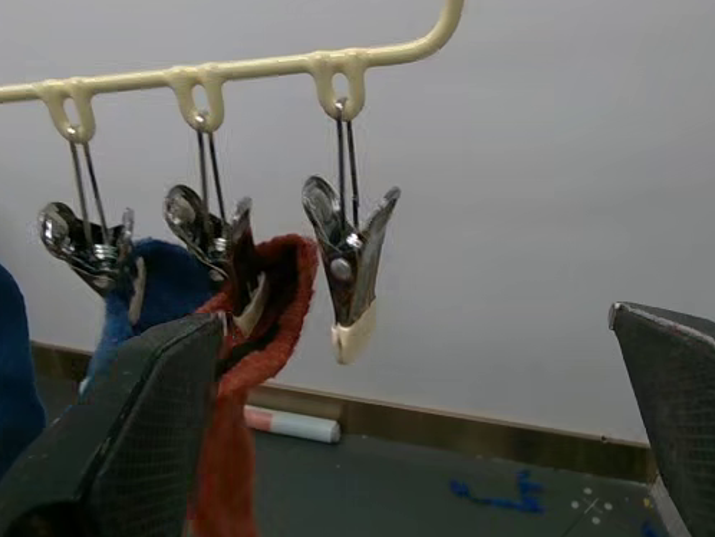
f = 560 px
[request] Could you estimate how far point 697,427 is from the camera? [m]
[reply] About 0.079 m
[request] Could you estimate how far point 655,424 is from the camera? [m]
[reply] About 0.092 m
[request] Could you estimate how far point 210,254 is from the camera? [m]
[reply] About 0.242 m
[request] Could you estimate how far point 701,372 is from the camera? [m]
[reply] About 0.078 m
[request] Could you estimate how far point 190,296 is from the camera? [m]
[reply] About 0.267 m
